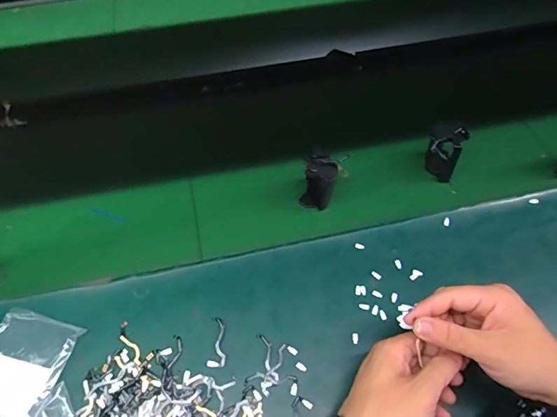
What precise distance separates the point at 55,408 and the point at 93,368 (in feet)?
0.15

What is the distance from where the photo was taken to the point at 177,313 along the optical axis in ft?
1.48

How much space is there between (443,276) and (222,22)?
0.66m

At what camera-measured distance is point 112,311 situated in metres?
0.45

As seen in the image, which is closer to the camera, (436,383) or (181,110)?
(436,383)

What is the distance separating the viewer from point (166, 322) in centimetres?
44.6

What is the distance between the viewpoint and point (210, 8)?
0.83m

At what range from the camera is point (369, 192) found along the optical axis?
595 mm

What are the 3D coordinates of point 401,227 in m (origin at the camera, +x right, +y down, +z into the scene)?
(0.147, 0.023, 0.491)

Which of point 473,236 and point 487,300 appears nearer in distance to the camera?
point 487,300

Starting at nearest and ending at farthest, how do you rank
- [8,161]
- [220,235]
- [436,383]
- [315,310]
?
1. [436,383]
2. [315,310]
3. [220,235]
4. [8,161]

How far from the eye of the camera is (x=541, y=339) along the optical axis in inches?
13.15

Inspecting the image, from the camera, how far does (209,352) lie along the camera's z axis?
42.6 centimetres

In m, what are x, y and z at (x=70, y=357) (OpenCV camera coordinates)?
(-0.210, 0.151, 0.416)

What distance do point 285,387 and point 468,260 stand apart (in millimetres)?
257

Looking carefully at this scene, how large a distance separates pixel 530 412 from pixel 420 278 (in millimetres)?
161

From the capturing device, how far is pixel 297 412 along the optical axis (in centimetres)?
39.7

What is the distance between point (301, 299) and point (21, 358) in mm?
294

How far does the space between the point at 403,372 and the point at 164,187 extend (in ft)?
1.23

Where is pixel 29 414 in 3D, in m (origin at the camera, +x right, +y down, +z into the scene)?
(-0.238, 0.197, 0.392)

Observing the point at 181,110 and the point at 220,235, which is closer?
the point at 220,235

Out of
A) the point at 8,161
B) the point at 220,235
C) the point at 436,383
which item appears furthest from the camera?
the point at 8,161

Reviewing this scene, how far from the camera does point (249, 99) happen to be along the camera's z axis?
70.7cm
